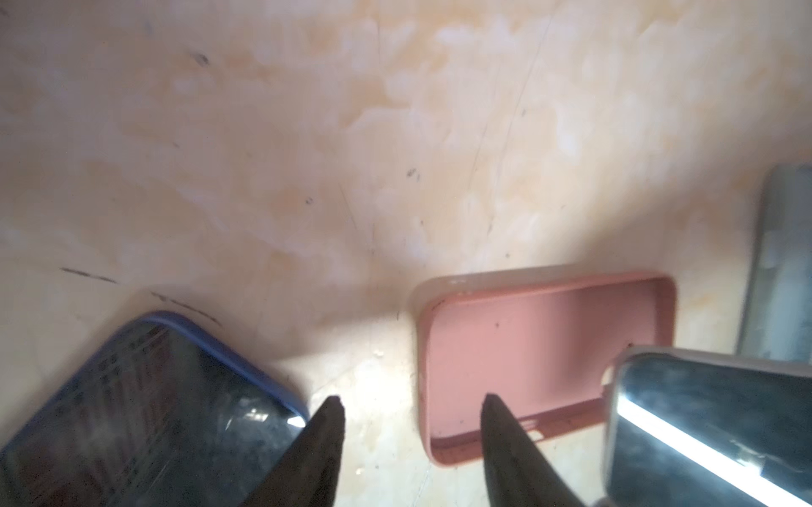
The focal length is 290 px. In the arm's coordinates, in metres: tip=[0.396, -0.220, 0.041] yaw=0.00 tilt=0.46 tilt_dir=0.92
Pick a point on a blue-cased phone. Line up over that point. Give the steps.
Blue-cased phone: pixel (145, 408)
Where the gripper would land: (388, 369)
Offset right in the image: about -0.082 m
Offset up in the image: about 0.005 m (measured parallel to the ground, though from here the point appears below the landing spot)
Image right, in the arm's axes = (cos(yaw), sin(yaw)) = (cos(0.00), sin(0.00)) = (1.000, 0.000)
Image up, in the arm's axes = (-sin(yaw), cos(yaw)) = (0.000, 1.000)
Move = offset right * image right + offset up * image up = -0.082 * (1.000, 0.000) + 0.005 * (0.000, 1.000) = (-0.082, 0.005) m
New position = tip + move = (0.396, -0.220) + (-0.082, 0.005) = (0.314, -0.215) m
Distance to move = sqrt((-0.082)^2 + 0.005^2) = 0.082 m
Lined up before the move (within 0.02 m)? 0.082 >= 0.02, so no
